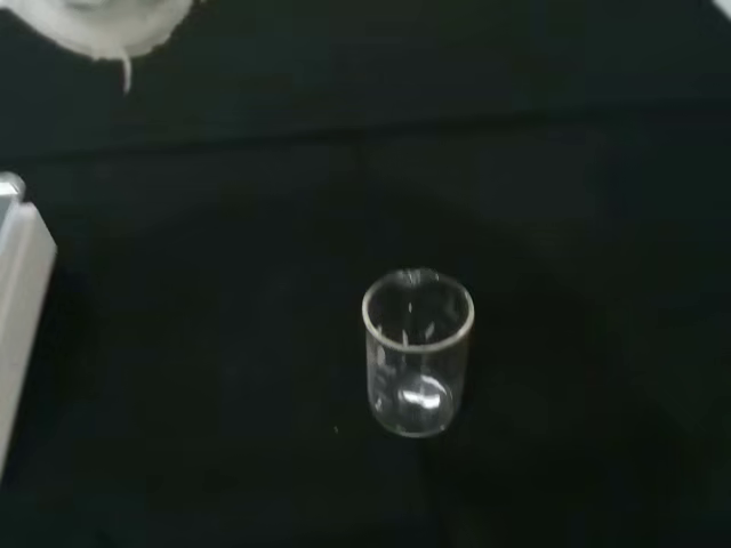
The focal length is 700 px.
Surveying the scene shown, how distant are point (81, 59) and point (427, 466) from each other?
2.010ft

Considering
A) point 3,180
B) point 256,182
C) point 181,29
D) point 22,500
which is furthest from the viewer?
point 181,29

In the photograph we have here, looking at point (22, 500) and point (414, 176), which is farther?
point (414, 176)

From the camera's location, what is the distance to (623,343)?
526mm

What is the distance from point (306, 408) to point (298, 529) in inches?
3.35

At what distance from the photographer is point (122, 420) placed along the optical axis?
1.584ft

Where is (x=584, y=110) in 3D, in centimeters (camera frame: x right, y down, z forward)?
(22.3, -17.1, 72.6)

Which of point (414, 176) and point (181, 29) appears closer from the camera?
point (414, 176)

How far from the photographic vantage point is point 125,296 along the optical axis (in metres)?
0.558

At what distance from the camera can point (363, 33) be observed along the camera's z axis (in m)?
0.831

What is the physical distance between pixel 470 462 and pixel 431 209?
0.247m

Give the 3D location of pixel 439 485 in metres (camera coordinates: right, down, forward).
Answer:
(0.045, 0.136, 0.451)

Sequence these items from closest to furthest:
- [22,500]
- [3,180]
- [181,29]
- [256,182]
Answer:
1. [22,500]
2. [3,180]
3. [256,182]
4. [181,29]

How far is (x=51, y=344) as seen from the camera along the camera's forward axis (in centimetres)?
52.7

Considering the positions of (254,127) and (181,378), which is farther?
(254,127)

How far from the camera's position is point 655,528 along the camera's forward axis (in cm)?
43.2

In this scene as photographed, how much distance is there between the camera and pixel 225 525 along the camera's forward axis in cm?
43.3

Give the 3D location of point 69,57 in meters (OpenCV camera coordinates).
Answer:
(-0.337, -0.245, 0.793)

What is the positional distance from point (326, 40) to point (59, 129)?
1.020ft

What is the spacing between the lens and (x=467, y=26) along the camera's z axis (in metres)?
0.841

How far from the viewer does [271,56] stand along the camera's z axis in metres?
0.796

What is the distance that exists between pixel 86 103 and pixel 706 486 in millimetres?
664

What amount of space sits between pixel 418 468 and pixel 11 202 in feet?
1.177
